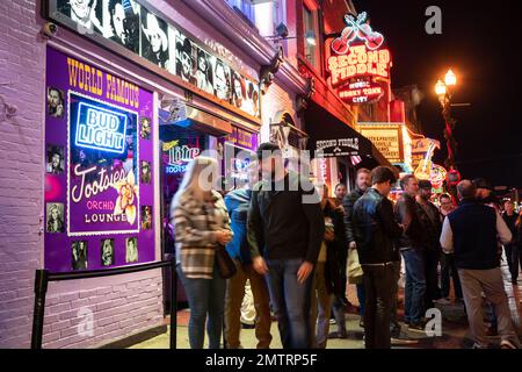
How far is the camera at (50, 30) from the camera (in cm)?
484.8
